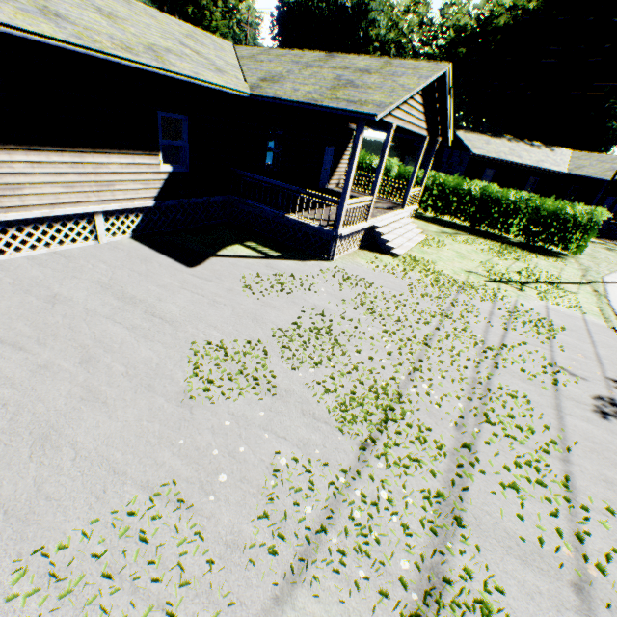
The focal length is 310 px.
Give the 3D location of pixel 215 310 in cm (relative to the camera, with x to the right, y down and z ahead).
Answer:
(-210, 5, 697)

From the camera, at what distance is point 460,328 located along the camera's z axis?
828cm

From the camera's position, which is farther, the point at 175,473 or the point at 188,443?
the point at 188,443

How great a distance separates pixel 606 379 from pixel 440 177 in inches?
653

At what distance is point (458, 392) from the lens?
5.99 meters

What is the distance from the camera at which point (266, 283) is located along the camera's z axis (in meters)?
8.55

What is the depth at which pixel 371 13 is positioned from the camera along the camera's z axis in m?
48.9

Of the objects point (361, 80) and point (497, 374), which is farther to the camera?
point (361, 80)

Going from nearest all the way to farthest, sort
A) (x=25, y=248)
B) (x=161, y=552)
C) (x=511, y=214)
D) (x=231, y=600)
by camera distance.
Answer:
(x=231, y=600) < (x=161, y=552) < (x=25, y=248) < (x=511, y=214)

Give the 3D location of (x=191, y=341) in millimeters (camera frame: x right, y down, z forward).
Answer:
(-2248, 638, 5922)

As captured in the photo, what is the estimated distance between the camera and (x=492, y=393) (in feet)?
20.1

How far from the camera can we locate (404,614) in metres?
3.01

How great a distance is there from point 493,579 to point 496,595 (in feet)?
0.41

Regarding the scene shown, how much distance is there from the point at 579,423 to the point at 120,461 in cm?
773

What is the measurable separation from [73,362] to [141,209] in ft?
20.5

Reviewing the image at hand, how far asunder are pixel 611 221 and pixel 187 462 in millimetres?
45408

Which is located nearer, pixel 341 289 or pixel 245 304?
pixel 245 304

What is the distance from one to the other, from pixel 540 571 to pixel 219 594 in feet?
11.7

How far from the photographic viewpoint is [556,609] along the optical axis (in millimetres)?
3256

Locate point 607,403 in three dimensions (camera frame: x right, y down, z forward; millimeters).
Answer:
(6337, 2010, 6531)

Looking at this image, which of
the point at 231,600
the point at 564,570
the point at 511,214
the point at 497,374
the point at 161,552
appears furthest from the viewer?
the point at 511,214

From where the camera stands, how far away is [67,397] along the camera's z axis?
4418 mm

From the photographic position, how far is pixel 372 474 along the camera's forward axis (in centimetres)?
421
